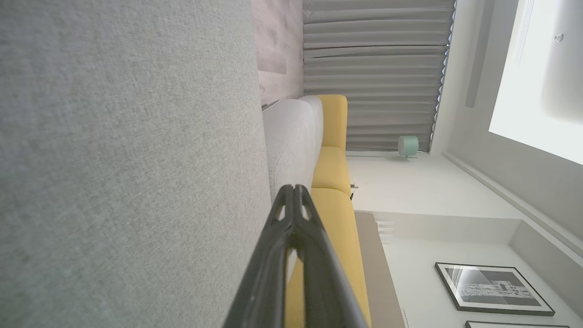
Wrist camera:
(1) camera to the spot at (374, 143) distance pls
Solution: about 361.3 cm
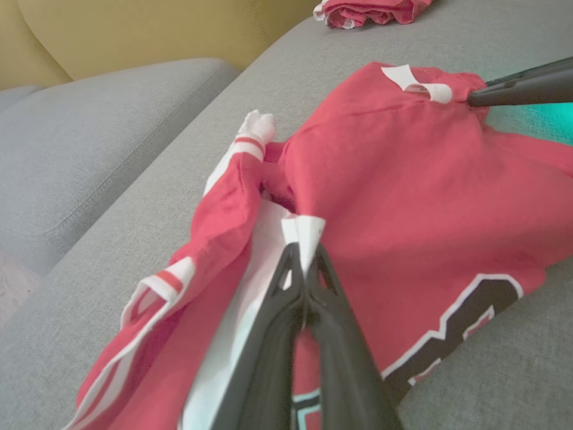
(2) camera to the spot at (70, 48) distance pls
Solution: about 108.2 cm
